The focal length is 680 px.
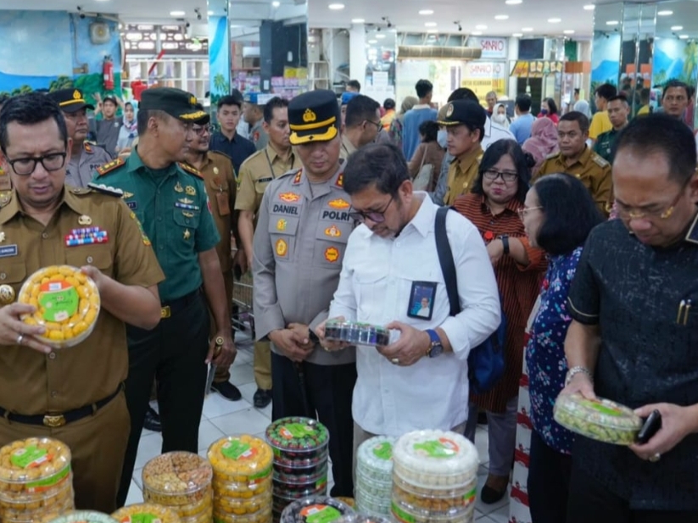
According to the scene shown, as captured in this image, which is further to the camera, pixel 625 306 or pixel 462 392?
pixel 462 392

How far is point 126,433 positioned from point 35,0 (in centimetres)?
1003

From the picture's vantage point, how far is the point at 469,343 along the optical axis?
6.87 feet

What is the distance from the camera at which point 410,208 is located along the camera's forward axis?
212cm

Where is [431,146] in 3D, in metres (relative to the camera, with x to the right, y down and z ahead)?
(0.62, -0.88, 5.22)

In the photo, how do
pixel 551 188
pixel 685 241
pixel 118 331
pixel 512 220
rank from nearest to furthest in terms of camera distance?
pixel 685 241 < pixel 118 331 < pixel 551 188 < pixel 512 220

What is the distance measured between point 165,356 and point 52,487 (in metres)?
1.15

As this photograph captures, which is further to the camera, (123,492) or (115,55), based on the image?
(115,55)

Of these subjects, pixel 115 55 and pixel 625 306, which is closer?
pixel 625 306

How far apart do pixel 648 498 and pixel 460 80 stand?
1934cm

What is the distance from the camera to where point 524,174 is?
3085mm

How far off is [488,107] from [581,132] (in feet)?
32.8

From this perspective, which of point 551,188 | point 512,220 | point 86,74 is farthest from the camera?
point 86,74

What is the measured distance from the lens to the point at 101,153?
4398mm

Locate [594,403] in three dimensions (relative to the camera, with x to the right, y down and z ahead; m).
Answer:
(0.56, 0.32, 1.59)

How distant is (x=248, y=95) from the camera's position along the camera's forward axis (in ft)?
27.2

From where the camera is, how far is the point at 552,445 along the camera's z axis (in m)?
2.21

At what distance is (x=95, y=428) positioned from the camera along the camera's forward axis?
6.10 ft

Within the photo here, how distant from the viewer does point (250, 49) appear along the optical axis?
8.01 meters

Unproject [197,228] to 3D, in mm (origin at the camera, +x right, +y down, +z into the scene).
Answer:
(-625, -136, 2759)

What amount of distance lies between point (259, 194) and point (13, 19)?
31.0ft

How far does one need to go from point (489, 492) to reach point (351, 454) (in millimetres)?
918

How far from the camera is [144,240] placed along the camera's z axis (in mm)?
2033
